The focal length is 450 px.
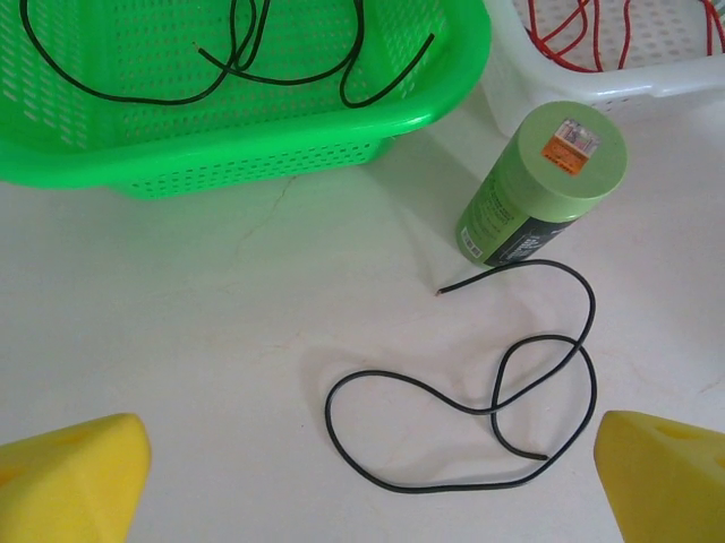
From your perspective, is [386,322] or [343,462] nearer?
[343,462]

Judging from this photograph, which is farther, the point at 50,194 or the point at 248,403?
the point at 50,194

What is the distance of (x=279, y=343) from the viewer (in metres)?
0.264

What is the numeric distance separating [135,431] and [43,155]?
16.0 centimetres

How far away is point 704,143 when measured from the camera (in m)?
0.324

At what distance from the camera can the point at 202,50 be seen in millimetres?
305

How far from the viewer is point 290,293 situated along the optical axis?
0.273 meters

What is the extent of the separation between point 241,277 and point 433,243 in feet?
0.402

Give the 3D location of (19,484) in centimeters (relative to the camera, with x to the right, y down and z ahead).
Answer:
(-5.0, 3.1, 6.5)

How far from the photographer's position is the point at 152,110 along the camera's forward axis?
11.78 inches

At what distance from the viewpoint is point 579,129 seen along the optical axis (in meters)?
0.194

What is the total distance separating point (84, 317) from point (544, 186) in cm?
26.1

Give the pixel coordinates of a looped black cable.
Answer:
(479, 411)

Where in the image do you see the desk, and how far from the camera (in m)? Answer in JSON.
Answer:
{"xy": [227, 294], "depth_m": 0.271}

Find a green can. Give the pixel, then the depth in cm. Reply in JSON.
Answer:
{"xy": [544, 181], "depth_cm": 18.6}

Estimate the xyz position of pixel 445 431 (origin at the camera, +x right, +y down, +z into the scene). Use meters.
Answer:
(0.047, 0.092, 0.255)

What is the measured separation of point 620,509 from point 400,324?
188 millimetres

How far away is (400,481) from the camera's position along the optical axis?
0.246 meters

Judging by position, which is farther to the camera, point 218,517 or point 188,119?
point 188,119

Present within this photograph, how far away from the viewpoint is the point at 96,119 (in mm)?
287
